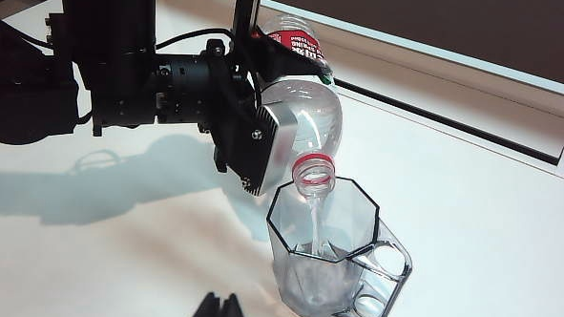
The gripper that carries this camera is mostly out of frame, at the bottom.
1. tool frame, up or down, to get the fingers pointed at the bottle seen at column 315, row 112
down
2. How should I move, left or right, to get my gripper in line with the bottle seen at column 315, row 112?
right
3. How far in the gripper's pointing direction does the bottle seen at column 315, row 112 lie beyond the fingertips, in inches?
8.3 in
